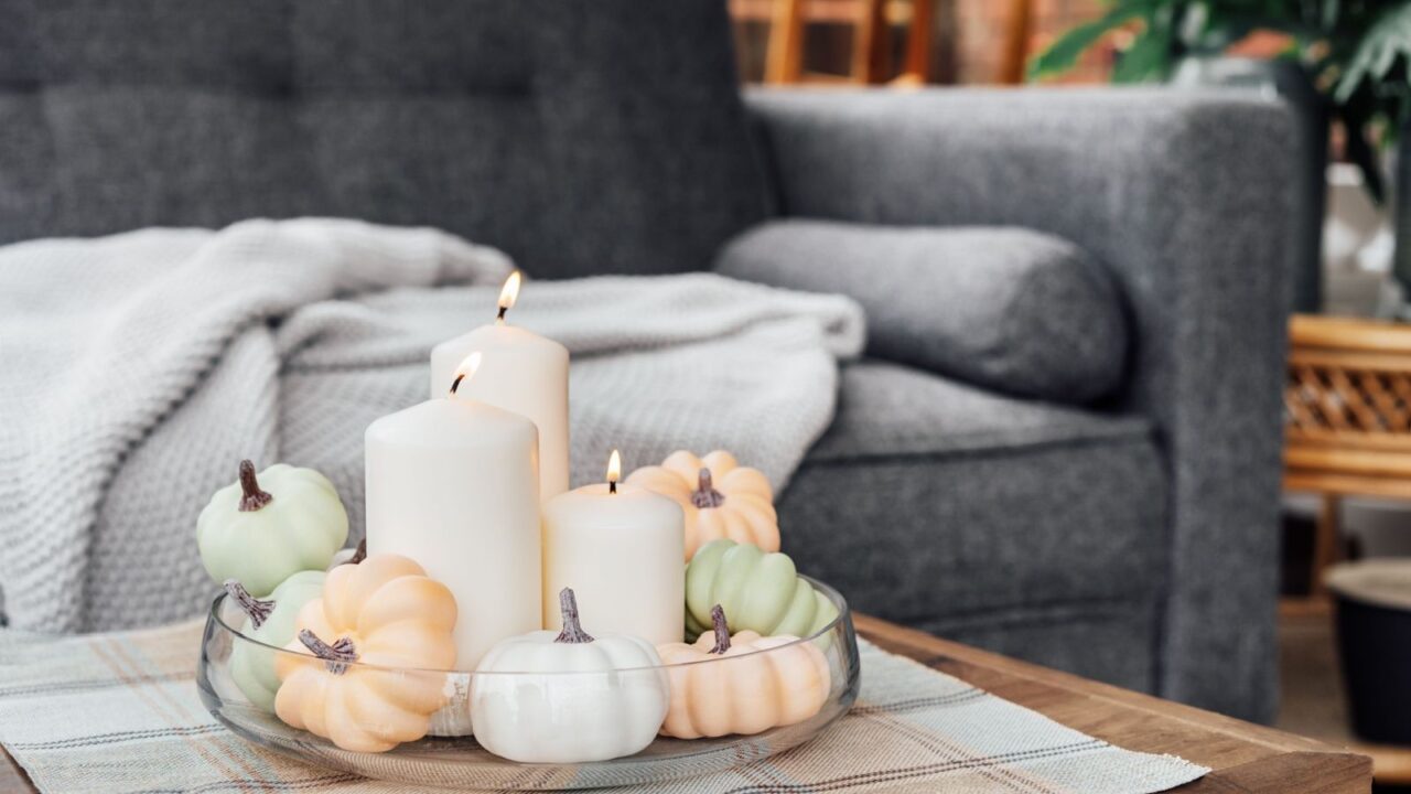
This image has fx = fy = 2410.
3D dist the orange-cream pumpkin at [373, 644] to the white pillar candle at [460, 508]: 7cm
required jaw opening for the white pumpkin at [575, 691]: 8cm
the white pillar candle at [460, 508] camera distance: 97cm
